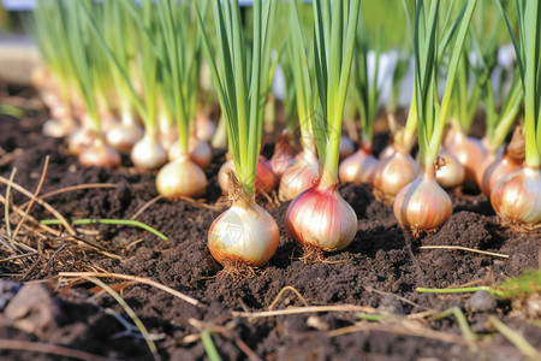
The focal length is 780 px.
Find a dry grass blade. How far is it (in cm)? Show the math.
Position in the image: (305, 311)
Opposite edges: (232, 314), (376, 309)
Span in the image = sqrt((376 - 232)^2 + (314 - 309)^2) = 144 px
True span: about 10.1 cm
Distance from the camera = focal length * true span / span in the image = 780 * 10.1 / 144 = 54.7 cm
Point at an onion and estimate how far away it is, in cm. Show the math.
Position in the image: (243, 231)
Opposite edges: (231, 169), (247, 266)
Span in the image = sqrt((247 - 231)^2 + (266 - 169)^2) = 98 px
True span: about 7.5 cm
Distance from the camera = focal length * true span / span in the image = 780 * 7.5 / 98 = 59.7 cm
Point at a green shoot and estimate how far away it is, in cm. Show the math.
Position in the image: (111, 223)
Opposite edges: (43, 219), (166, 236)
Span in the image = sqrt((166 - 43)^2 + (236 - 219)^2) = 124 px
True span: about 11.2 cm
Distance from the camera = focal length * true span / span in the image = 780 * 11.2 / 124 = 70.5 cm
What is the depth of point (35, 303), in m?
0.51
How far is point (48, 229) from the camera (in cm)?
71.1
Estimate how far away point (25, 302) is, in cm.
51.0
